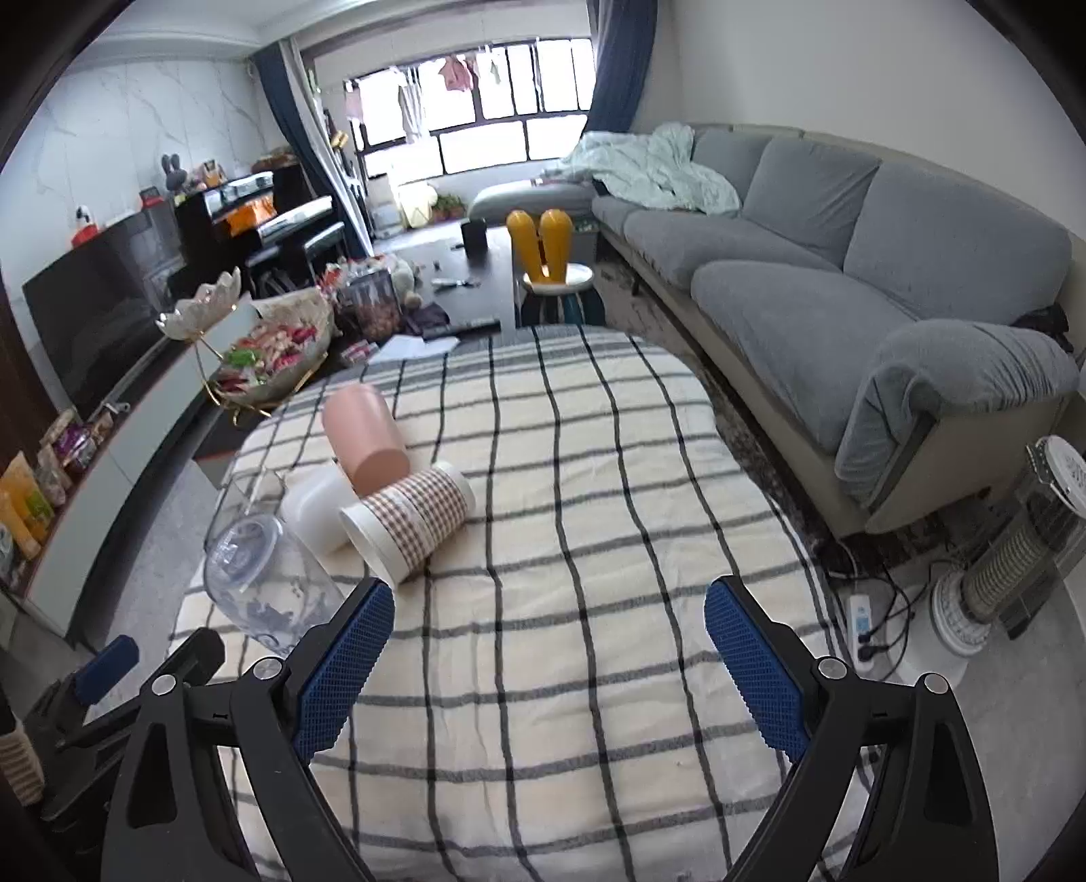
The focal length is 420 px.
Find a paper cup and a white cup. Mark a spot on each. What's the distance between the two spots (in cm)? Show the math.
Paper cup: at (398, 525), depth ≈ 27.4 cm
White cup: at (314, 501), depth ≈ 29.6 cm
Difference in the image plane ≈ 8.4 cm
Depth difference = 29.6 - 27.4 = 2.2 cm
Distance = sqrt(difference in the image plane^2 + depth difference^2) = sqrt(8.4^2 + 2.2^2) = 8.7 cm
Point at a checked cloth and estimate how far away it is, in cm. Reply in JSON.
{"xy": [552, 718], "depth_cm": 22.3}
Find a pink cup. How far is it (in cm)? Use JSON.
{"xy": [360, 427], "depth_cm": 35.2}
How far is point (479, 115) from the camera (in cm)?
323.7
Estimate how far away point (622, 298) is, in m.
1.773
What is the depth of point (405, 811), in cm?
17.9
